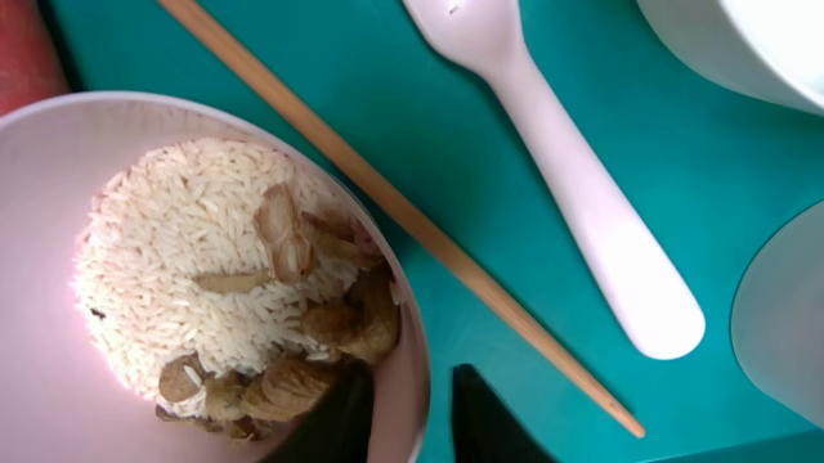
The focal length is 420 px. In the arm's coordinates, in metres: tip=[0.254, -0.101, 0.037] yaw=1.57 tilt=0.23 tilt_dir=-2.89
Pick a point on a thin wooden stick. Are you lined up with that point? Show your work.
Thin wooden stick: pixel (207, 23)
Going straight down, the gripper lands at: (418, 305)
Offset right in the image ~ -0.060 m
Offset up in the image ~ 0.085 m
Image right, in the arm's axes = (cos(yaw), sin(yaw)) = (cos(1.57), sin(1.57)) = (0.001, 1.000)
Image up, in the arm's axes = (-sin(yaw), cos(yaw)) = (-1.000, 0.001)
Move = offset right * image right + offset up * image up = -0.060 * (0.001, 1.000) + 0.085 * (-1.000, 0.001) = (-0.085, -0.060) m
Target = tip + move = (0.254, -0.101) + (-0.085, -0.060) = (0.169, -0.161) m
Length of the move = sqrt((-0.085)**2 + (-0.060)**2) = 0.104 m
Lined up (within 0.02 m)? 0.104 >= 0.02, so no
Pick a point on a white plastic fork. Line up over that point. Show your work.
White plastic fork: pixel (470, 27)
Going straight down, the gripper lands at: (418, 305)
Offset right in the image ~ 0.013 m
Offset up in the image ~ 0.083 m
Image right, in the arm's axes = (cos(yaw), sin(yaw)) = (cos(1.57), sin(1.57)) = (0.001, 1.000)
Image up, in the arm's axes = (-sin(yaw), cos(yaw)) = (-1.000, 0.001)
Move = offset right * image right + offset up * image up = 0.013 * (0.001, 1.000) + 0.083 * (-1.000, 0.001) = (-0.083, 0.013) m
Target = tip + move = (0.254, -0.101) + (-0.083, 0.013) = (0.171, -0.088) m
Length of the move = sqrt((-0.083)**2 + 0.013**2) = 0.084 m
Already lined up (within 0.02 m)? 0.084 >= 0.02, so no
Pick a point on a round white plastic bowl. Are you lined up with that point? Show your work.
Round white plastic bowl: pixel (75, 136)
Going straight down, the gripper lands at: (418, 305)
Offset right in the image ~ -0.071 m
Offset up in the image ~ 0.054 m
Image right, in the arm's axes = (cos(yaw), sin(yaw)) = (cos(1.57), sin(1.57)) = (0.001, 1.000)
Image up, in the arm's axes = (-sin(yaw), cos(yaw)) = (-1.000, 0.001)
Move = offset right * image right + offset up * image up = -0.071 * (0.001, 1.000) + 0.054 * (-1.000, 0.001) = (-0.054, -0.071) m
Target = tip + move = (0.254, -0.101) + (-0.054, -0.071) = (0.200, -0.172) m
Length of the move = sqrt((-0.054)**2 + (-0.071)**2) = 0.089 m
Lined up (within 0.02 m)? 0.089 >= 0.02, so no
